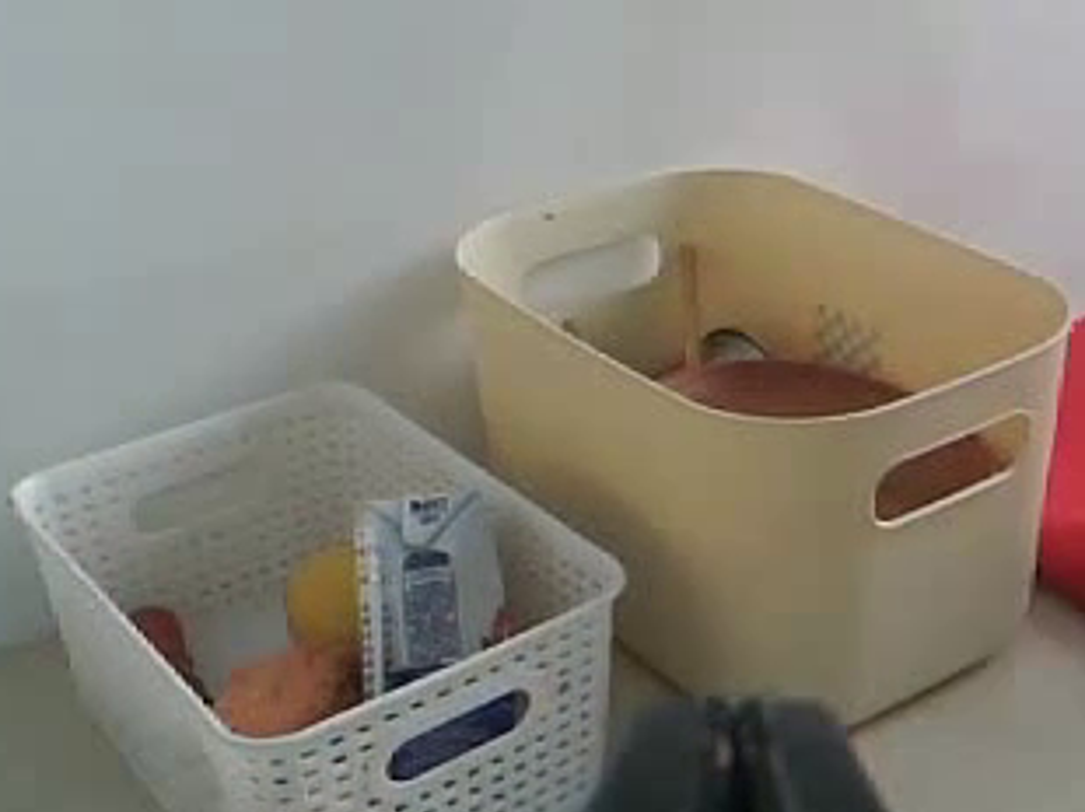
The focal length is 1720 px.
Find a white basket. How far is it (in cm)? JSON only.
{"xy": [194, 516], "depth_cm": 70.3}
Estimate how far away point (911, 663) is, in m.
0.653
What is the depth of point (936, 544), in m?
0.629
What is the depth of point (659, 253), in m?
0.810
